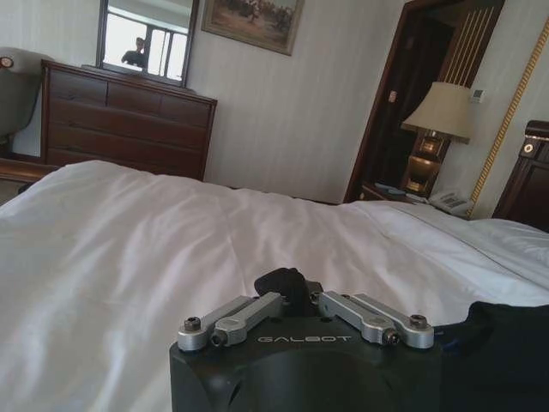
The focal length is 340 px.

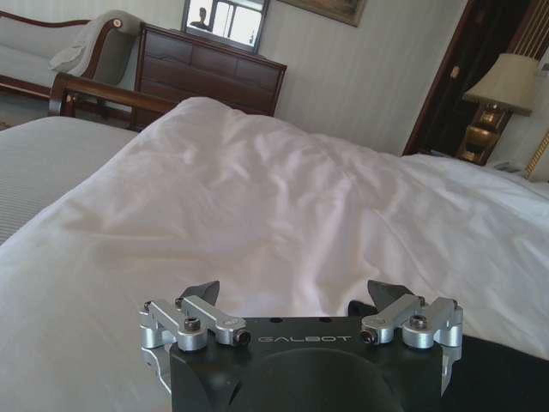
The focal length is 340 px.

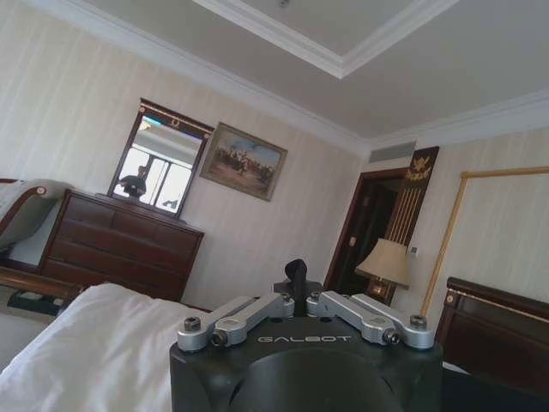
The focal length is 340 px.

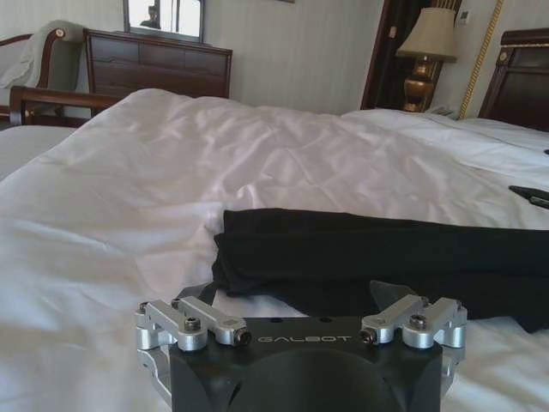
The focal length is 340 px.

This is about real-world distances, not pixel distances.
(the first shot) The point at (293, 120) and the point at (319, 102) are 30 centimeters apart.
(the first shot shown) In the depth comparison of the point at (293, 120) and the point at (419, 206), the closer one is the point at (419, 206).
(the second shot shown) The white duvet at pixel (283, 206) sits 56 centimeters from the camera.
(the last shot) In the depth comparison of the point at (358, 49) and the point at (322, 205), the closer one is the point at (322, 205).
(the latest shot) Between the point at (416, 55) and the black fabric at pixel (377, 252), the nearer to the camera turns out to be the black fabric at pixel (377, 252).
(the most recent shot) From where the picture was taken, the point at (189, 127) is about 92 centimeters away.
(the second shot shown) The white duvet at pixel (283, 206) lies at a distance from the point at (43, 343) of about 41 centimeters.
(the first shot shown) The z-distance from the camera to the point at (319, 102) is 325 centimeters.
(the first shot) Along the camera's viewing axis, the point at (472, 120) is 222 centimeters out.
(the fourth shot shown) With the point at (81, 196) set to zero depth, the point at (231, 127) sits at 59 centimeters.
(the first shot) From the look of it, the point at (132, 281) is 56 centimeters from the camera.
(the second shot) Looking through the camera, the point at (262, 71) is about 274 centimeters away.
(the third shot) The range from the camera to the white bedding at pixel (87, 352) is 86 centimeters.
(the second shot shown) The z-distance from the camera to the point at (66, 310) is 21 centimeters.
